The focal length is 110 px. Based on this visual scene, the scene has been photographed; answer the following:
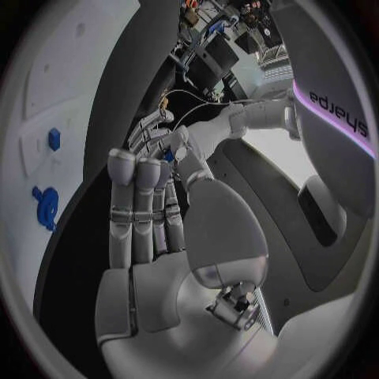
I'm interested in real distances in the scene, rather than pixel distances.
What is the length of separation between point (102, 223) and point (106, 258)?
0.203 m

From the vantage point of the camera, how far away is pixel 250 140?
5.987 feet

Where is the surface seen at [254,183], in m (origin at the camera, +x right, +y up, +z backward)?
(1.152, 0.076, -1.585)

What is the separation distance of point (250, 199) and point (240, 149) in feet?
3.024

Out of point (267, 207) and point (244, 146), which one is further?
point (244, 146)

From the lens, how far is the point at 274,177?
131.3 cm

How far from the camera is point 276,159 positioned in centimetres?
130.0

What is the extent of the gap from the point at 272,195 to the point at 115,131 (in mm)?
1847

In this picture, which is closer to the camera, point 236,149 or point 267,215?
point 267,215

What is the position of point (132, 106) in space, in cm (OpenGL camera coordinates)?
(-26.1, 32.4, -41.7)

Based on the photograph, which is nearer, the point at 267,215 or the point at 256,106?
the point at 256,106

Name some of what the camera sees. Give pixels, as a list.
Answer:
- board (47, 72)

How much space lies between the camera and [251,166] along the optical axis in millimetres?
1718

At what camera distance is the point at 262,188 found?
56.63 inches

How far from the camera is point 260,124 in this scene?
12.20 inches

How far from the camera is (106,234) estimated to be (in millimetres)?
573

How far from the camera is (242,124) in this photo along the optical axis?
342mm

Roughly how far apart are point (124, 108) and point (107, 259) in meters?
0.684
